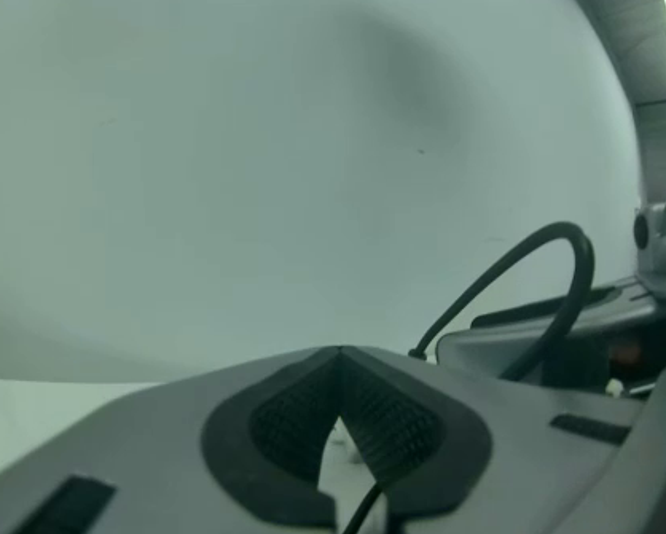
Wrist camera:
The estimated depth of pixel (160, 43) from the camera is 11.7 cm.
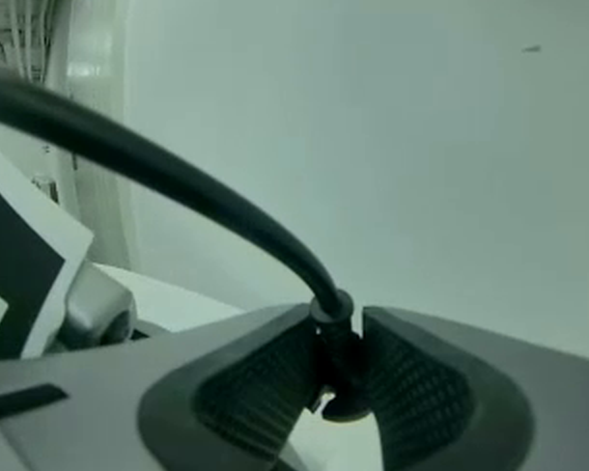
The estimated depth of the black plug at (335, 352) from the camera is 10.6 cm.
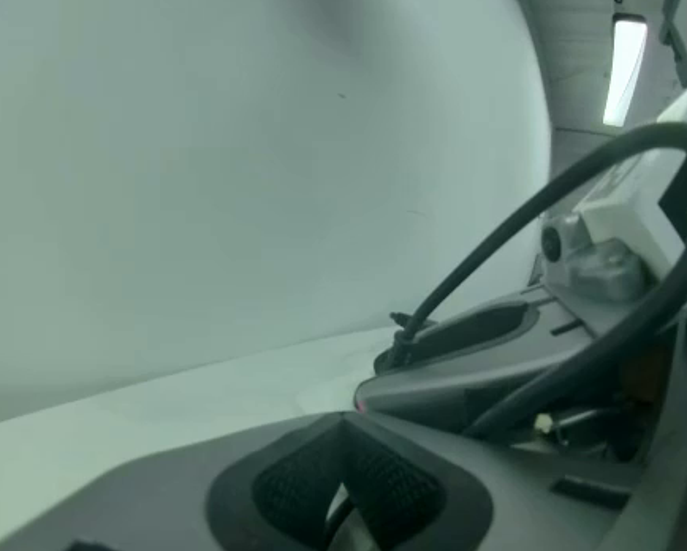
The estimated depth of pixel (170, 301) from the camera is 16.9 cm.
